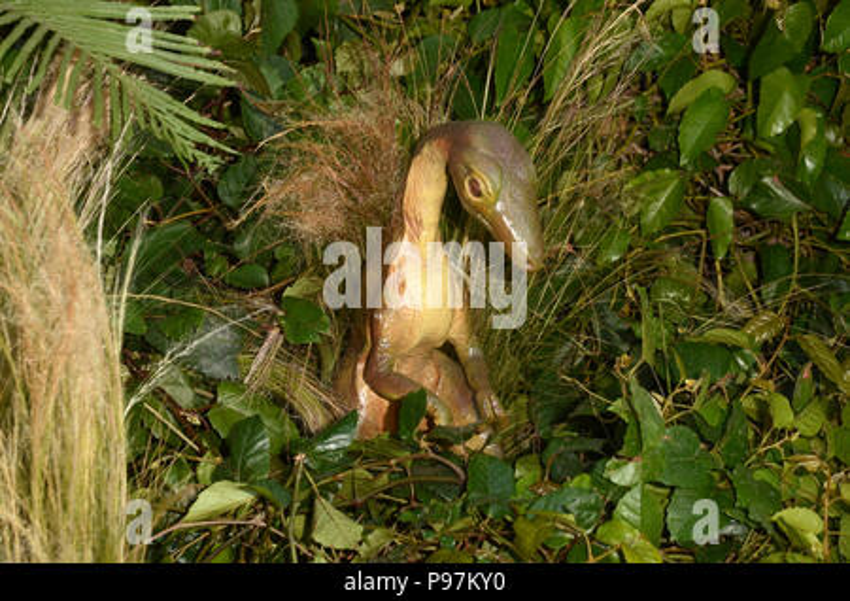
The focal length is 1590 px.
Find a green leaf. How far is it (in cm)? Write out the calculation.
Position in the image: (512, 57)
Opposite edges: (501, 103), (514, 12)
Span in pixels = sqrt((514 - 501)^2 + (103 - 12)^2) = 92 px
Physical span: about 11.0 cm
Distance from the camera = focal length * physical span / span in pixels = 1590 * 11.0 / 92 = 190.1 cm
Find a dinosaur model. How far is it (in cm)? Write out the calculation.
Position in the image: (431, 326)
Opposite edges: (393, 428), (492, 125)
Span in pixels = sqrt((492 - 393)^2 + (428 - 125)^2) = 319 px
Physical span: about 32.7 cm
Distance from the camera = focal length * physical span / span in pixels = 1590 * 32.7 / 319 = 163.0 cm
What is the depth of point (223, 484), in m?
1.587
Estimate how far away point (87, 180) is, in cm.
175.7
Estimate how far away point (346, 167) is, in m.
1.808
